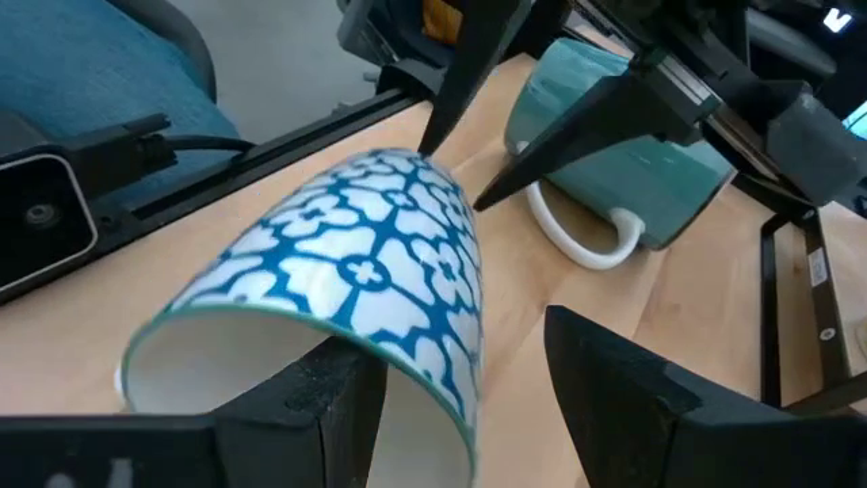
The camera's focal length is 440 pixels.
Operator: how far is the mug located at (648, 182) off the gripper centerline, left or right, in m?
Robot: right: 0.107
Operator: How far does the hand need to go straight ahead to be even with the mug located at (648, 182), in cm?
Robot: 13.8
